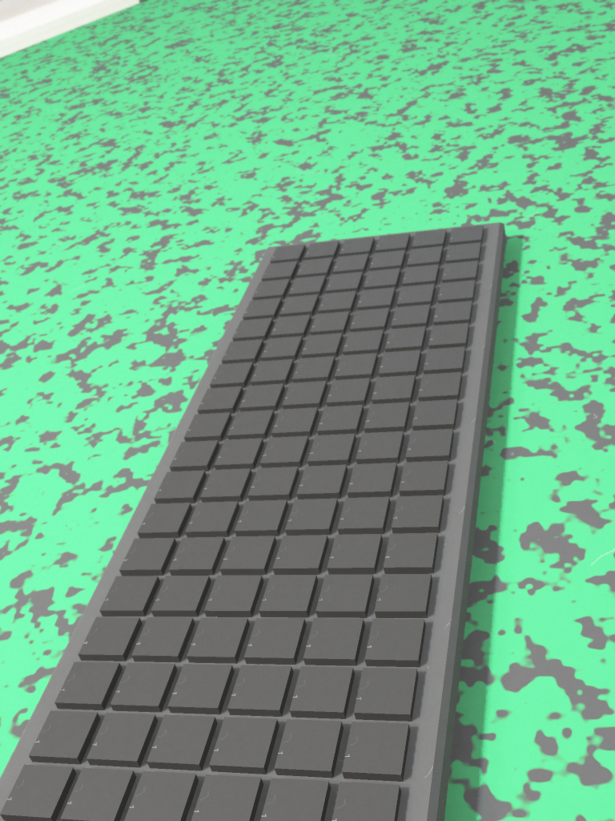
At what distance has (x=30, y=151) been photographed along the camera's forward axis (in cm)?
84.7

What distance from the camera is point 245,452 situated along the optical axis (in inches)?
15.58

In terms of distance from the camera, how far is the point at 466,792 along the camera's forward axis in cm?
27.4

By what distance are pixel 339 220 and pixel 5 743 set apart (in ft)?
1.213

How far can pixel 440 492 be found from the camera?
353mm

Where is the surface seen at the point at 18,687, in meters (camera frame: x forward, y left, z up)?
(0.342, 0.098, -0.094)

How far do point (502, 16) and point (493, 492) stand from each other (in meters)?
0.628

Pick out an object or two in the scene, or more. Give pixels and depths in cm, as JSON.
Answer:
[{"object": "keyboard", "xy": [291, 559], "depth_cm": 34.0}]

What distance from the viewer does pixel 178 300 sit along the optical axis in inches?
21.93

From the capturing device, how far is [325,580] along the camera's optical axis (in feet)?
1.076

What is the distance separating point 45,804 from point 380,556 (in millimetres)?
128

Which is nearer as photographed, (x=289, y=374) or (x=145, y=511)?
(x=145, y=511)

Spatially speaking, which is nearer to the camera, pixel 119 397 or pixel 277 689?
pixel 277 689

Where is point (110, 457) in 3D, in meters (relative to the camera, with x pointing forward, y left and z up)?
(0.444, 0.087, -0.021)

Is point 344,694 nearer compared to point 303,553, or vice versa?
point 344,694

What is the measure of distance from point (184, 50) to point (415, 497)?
0.788m

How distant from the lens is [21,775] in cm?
29.0

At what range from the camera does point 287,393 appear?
16.70 inches
